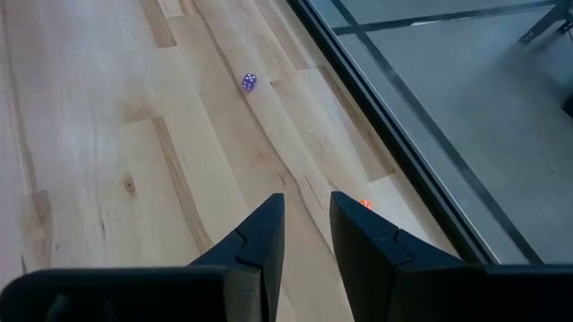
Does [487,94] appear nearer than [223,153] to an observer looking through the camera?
No

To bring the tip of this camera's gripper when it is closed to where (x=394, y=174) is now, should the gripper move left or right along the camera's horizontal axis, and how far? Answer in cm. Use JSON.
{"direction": "right", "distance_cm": 11.5}

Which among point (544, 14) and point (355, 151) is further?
point (544, 14)

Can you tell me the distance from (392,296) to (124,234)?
9.58 inches

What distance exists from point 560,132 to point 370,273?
2599mm

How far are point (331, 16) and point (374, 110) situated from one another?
190.4 centimetres

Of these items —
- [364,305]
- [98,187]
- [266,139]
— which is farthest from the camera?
[266,139]

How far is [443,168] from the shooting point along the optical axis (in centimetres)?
155.4

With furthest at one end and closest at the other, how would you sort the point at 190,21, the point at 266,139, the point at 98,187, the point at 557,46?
the point at 557,46
the point at 190,21
the point at 266,139
the point at 98,187

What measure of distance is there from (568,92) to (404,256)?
9.908ft

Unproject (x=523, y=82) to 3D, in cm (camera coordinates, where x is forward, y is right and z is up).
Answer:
(210.7, 174.9, 56.7)

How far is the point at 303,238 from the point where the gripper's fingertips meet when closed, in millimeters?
174

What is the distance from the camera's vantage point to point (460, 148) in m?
1.650

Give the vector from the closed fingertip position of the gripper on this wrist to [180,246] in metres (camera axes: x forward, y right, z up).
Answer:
(0.139, -0.099, -0.055)

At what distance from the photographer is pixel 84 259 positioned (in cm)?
22.7

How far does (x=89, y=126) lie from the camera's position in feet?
0.920

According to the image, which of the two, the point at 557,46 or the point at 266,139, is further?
the point at 557,46

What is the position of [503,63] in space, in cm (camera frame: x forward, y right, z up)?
(217.7, 165.8, 72.8)

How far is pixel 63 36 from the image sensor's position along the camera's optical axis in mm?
324

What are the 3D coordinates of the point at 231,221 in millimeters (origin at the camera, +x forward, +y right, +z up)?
(267, -49, -56)

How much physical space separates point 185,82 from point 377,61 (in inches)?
70.06

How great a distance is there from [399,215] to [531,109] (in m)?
2.324

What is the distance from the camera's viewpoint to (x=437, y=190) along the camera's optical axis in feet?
1.026

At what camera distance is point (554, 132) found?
190.1 cm

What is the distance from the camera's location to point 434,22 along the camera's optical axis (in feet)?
7.388

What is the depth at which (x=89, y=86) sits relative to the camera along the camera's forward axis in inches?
11.88

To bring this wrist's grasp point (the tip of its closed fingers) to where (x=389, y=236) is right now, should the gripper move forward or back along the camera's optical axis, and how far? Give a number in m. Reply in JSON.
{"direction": "back", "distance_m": 0.039}
